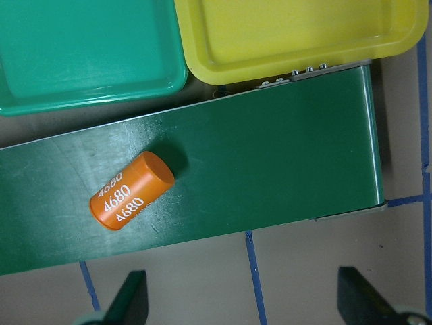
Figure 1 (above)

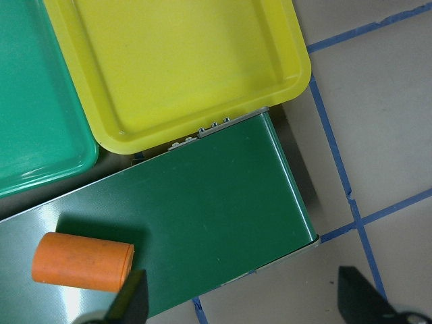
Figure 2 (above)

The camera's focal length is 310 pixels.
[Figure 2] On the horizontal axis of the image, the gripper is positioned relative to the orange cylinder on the right.
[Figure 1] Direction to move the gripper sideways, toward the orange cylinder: left.
